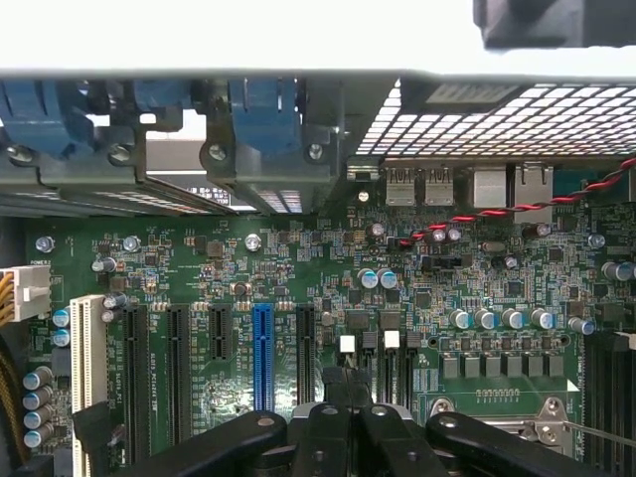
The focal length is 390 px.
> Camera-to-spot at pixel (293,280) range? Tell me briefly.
19.1cm or so.
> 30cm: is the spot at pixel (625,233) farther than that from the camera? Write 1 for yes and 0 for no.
0
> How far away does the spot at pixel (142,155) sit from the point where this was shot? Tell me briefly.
Around 8.2cm.
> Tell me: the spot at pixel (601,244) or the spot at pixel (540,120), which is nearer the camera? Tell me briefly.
The spot at pixel (540,120) is closest.
